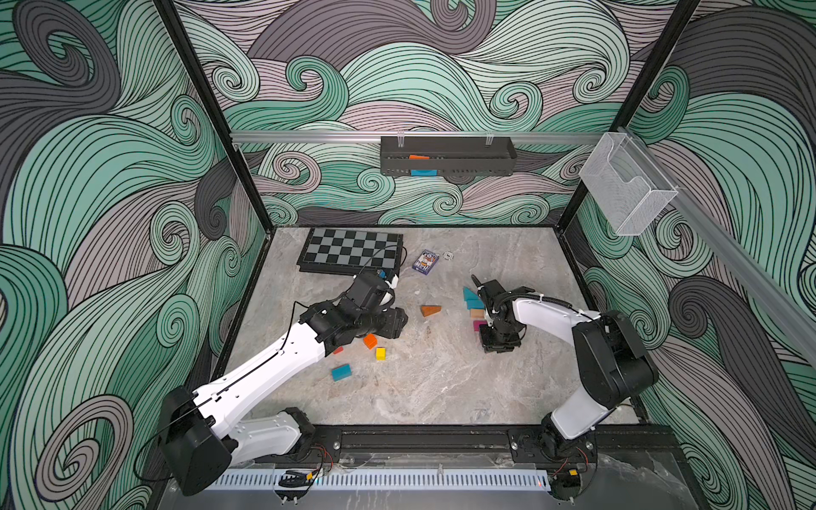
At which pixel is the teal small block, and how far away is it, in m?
(343, 371), 0.871 m
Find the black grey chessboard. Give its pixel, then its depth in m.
(327, 250), 1.107 m
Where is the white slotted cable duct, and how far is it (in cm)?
(273, 480), 70.9 cm
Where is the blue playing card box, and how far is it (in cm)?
(426, 262), 109.7 cm
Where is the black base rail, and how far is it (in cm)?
(624, 445), 76.2 cm
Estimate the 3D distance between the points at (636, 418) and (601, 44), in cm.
96.1
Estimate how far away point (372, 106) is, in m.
0.92
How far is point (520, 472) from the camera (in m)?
0.72
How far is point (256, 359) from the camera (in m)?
0.46
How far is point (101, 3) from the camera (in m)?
0.58
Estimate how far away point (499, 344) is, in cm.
81.1
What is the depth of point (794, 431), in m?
0.54
